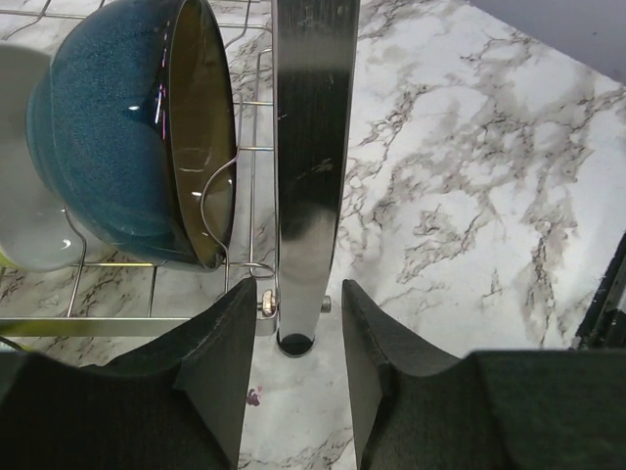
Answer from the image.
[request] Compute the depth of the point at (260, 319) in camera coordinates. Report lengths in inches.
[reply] ~9.5in.
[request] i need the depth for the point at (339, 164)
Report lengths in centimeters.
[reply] ~10.6cm.
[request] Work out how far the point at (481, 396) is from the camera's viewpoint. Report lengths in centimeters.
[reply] ~3.3cm.
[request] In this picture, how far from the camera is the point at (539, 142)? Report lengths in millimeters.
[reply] ~339mm.
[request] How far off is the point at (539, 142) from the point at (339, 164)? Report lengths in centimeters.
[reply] ~30.9cm.
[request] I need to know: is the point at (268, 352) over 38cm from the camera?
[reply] No.
